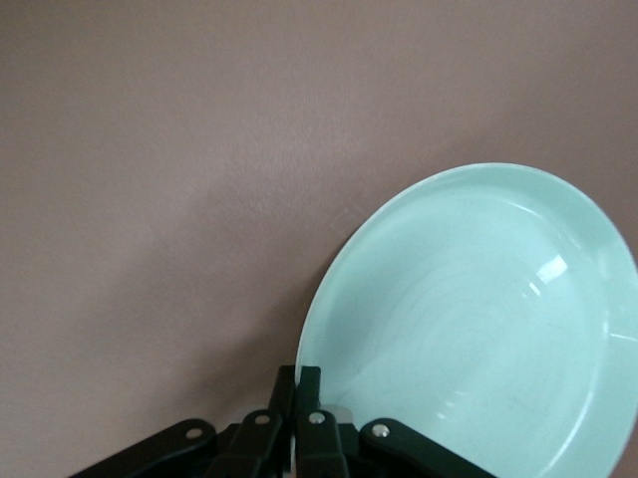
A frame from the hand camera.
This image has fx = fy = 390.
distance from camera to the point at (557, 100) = 19.8cm
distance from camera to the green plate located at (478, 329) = 19.1cm
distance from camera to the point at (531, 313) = 19.6cm
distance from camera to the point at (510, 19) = 19.4cm
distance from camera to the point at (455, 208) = 17.9cm
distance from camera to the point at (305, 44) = 18.2cm
